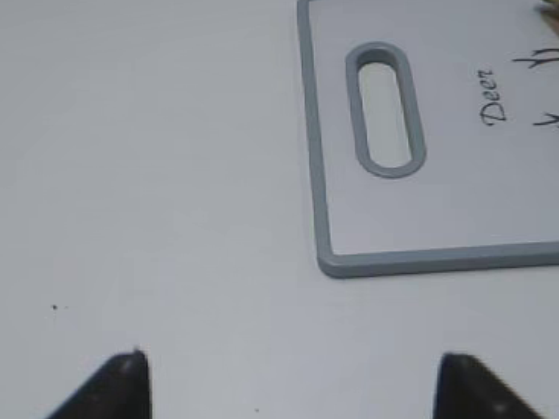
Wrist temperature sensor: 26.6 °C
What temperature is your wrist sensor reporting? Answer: My wrist sensor is reporting 26.6 °C.
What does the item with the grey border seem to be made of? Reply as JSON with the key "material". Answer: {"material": "plastic"}
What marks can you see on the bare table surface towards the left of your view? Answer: There are a couple of tiny dark specks on the pale surface.
Find which of point (375, 87) and point (195, 395) lies farther from the camera. Answer: point (375, 87)
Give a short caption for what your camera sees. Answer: Grey-edged board on a white table
Distance of point (58, 203) from camera < 30 centimeters? Yes or no? Answer: no
Are the camera and the board at (517, 256) more than 90 centimeters apart? Yes or no? Answer: no
